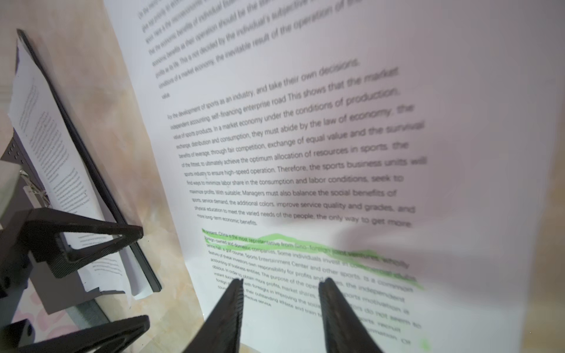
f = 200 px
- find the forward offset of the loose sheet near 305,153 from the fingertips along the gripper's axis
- Around 3.1 centimeters
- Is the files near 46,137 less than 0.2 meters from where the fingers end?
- No
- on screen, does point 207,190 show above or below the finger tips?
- Above
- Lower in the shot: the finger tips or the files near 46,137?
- The finger tips
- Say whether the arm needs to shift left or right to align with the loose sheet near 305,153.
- Right
